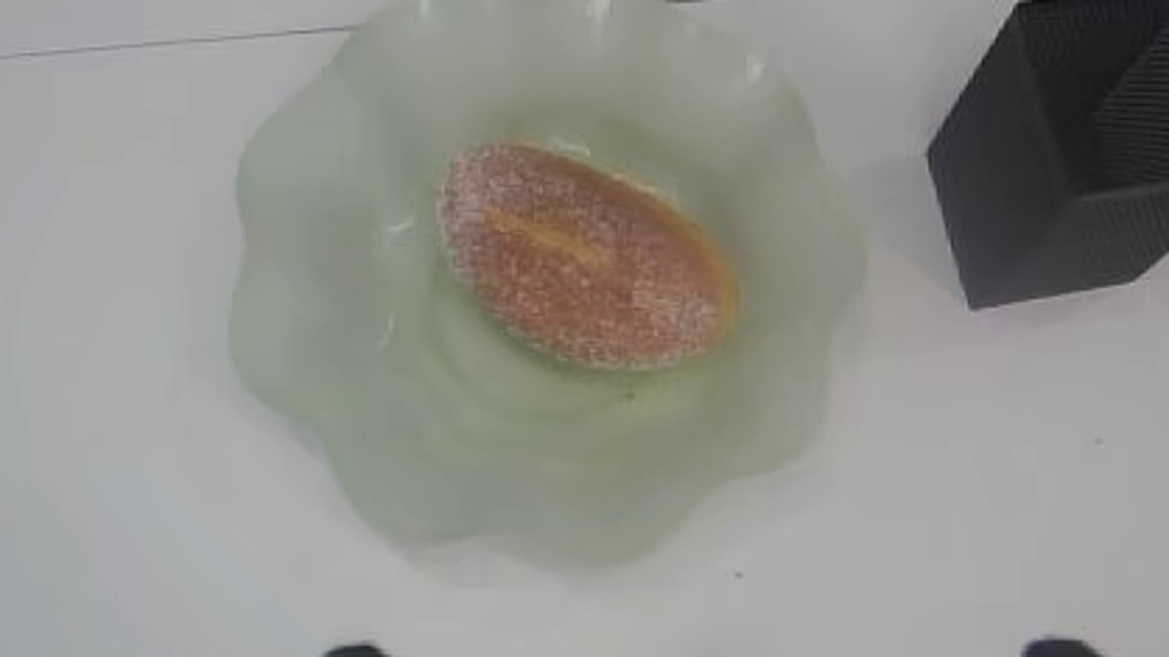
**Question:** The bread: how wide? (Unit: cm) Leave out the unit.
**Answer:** 6.4

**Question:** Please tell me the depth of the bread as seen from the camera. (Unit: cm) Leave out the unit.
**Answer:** 46.6

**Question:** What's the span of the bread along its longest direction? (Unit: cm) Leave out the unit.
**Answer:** 11.4

